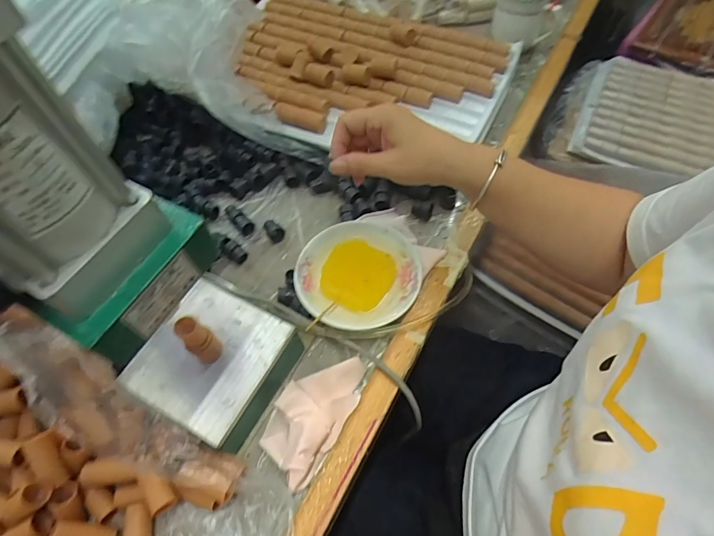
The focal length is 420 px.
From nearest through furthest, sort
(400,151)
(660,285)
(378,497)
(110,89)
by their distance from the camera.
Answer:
(660,285) < (400,151) < (378,497) < (110,89)

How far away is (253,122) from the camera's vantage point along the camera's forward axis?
20.96 inches

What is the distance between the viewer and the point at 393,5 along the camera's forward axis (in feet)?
2.443

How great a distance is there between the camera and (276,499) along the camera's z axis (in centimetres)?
35.5

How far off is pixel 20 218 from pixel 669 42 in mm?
1348

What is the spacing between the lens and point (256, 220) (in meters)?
0.528

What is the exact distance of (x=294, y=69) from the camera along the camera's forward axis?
1.884 ft

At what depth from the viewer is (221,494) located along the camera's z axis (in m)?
0.339

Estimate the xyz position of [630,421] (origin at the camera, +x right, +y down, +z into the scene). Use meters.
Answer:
(0.144, 0.081, 0.219)

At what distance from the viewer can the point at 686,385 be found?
0.197m

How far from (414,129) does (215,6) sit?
0.287 m

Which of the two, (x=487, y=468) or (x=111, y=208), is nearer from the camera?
(x=111, y=208)

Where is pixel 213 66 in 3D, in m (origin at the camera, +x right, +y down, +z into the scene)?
(-0.171, -0.240, 0.504)

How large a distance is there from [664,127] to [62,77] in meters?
1.029

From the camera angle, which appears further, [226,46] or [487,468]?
[226,46]

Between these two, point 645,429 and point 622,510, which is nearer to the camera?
point 622,510

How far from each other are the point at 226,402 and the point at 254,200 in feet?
0.905

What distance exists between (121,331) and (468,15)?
76.3 cm

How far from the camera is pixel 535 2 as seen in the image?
62.4 cm

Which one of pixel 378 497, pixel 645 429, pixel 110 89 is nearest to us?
pixel 645 429

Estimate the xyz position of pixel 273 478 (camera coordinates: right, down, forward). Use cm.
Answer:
(-7.3, 18.4, 36.2)

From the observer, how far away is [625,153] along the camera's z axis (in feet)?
2.575

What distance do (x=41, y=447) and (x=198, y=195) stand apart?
0.314 m
